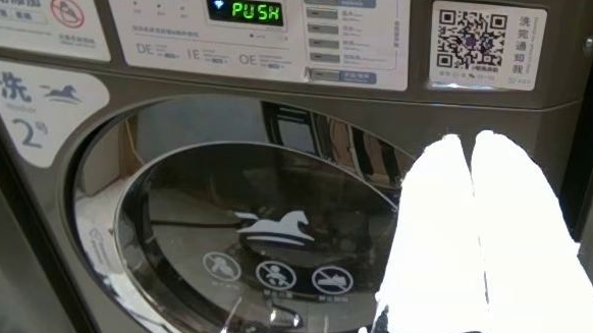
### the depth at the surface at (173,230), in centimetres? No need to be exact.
88 cm

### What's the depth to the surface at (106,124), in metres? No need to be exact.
0.77 m

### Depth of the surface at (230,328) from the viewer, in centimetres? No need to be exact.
98 cm

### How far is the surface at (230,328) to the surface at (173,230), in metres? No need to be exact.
0.19 m

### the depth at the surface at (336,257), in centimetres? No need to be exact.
84 cm

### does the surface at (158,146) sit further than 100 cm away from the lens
nope

